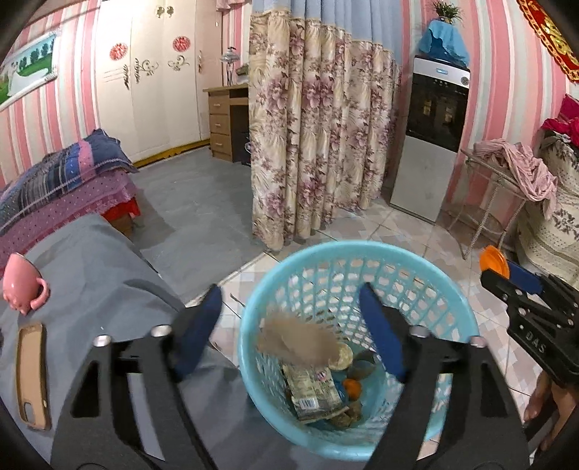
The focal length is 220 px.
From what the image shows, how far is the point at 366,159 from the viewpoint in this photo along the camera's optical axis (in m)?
1.049

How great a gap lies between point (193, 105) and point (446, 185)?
2.654 meters

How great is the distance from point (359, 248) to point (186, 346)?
24.7 cm

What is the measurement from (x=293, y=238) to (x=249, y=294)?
0.379 meters

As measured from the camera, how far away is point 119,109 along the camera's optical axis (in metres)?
1.540

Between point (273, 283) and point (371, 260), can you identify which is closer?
point (273, 283)

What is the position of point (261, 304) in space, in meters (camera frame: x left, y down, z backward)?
(0.028, 0.073, -0.211)

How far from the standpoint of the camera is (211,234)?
110.9 cm

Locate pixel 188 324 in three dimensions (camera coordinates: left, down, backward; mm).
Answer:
(39, 37, -75)

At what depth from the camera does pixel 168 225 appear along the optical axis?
116.9 cm

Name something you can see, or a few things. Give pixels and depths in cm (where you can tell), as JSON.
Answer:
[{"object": "tan phone case", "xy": [32, 372]}, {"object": "blue basket", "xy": [452, 297], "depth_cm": 20.4}, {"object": "pink mug", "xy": [22, 287]}, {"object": "orange lid", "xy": [493, 261]}, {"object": "grey bedcover", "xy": [105, 260], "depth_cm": 23.9}]

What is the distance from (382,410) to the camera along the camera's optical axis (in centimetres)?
24.8

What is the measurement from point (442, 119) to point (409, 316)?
1233mm

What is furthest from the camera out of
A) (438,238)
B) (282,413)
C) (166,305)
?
(438,238)

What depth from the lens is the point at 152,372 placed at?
49mm

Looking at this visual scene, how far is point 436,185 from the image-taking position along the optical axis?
44.18 inches

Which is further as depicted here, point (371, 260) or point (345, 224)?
point (345, 224)

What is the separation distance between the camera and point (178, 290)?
81.1cm
